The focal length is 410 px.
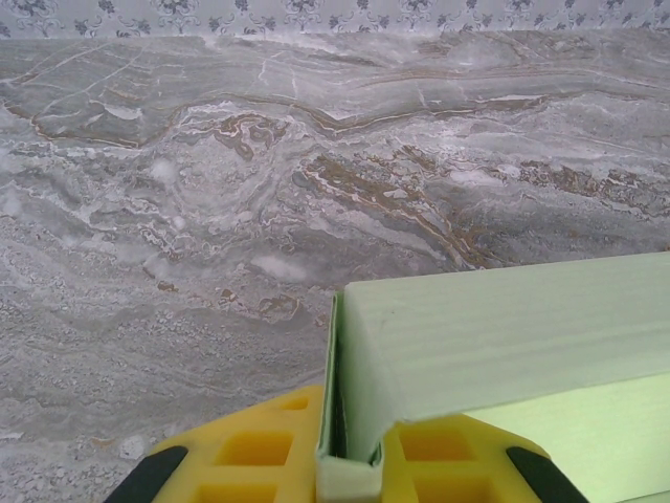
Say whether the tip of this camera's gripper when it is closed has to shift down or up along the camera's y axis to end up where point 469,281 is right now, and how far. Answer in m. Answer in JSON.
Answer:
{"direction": "up", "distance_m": 0.029}

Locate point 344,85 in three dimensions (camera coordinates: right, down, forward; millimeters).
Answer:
(4, -141, 347)

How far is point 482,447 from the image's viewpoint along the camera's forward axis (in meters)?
0.06

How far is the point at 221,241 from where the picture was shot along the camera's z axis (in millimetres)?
250

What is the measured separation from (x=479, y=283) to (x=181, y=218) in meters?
0.22

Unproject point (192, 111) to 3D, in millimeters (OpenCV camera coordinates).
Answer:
(-113, -107, 311)

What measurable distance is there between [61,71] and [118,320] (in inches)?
9.25

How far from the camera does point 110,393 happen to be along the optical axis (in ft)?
0.64

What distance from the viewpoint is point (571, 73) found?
1.275ft

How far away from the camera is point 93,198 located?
0.848 ft

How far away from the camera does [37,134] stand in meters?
0.28

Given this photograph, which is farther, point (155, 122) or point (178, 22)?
point (178, 22)

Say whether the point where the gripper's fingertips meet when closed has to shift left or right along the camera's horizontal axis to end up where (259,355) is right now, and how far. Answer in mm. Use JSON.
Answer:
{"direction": "left", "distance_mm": 43}

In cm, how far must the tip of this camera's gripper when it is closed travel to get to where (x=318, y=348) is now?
12.7

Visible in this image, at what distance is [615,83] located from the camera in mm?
387

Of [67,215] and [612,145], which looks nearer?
[67,215]

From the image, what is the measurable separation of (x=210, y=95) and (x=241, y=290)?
0.18m

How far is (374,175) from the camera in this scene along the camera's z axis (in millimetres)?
291

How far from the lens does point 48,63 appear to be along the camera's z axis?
0.33 metres

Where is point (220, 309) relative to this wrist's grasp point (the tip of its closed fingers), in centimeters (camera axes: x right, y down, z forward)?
(-6.7, -0.4, 13.2)

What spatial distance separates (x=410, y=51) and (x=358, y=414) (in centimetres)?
38.9

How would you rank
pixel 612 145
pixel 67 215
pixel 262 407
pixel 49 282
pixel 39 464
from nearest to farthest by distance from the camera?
pixel 262 407 < pixel 39 464 < pixel 49 282 < pixel 67 215 < pixel 612 145

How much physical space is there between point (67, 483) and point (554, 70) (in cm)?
47.4

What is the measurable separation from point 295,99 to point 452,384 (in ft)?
1.03

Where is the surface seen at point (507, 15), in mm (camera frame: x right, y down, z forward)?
(179, -253, 435)

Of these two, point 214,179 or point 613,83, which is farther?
point 613,83

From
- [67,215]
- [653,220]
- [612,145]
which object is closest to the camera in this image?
[67,215]
